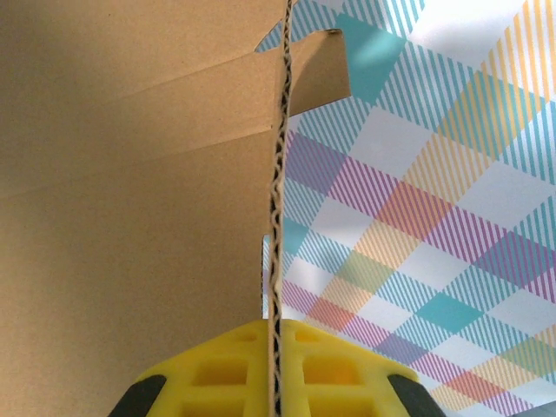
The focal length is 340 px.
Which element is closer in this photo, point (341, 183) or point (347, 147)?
point (347, 147)

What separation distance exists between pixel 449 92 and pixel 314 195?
256 mm

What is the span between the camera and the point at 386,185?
52.9cm

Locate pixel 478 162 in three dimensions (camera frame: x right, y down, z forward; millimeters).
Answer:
(277, -63, 456)

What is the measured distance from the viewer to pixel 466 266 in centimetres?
56.5

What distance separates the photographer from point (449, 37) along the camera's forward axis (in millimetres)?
384

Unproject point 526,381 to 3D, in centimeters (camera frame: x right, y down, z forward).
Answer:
(51.2, 34.7, 68.1)

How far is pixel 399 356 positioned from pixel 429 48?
665mm

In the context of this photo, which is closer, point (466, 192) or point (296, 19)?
point (296, 19)

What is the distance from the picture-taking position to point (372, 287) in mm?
678

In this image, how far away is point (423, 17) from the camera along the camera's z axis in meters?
0.38

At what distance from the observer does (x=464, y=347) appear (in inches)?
26.99

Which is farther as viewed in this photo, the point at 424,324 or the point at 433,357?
the point at 433,357

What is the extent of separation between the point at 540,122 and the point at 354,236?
1.031 ft

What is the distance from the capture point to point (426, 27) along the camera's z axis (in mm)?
386

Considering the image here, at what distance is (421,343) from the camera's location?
727 mm

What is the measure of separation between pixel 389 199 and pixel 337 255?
0.17 m

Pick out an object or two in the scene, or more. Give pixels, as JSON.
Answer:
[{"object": "paper box", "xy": [131, 218]}]
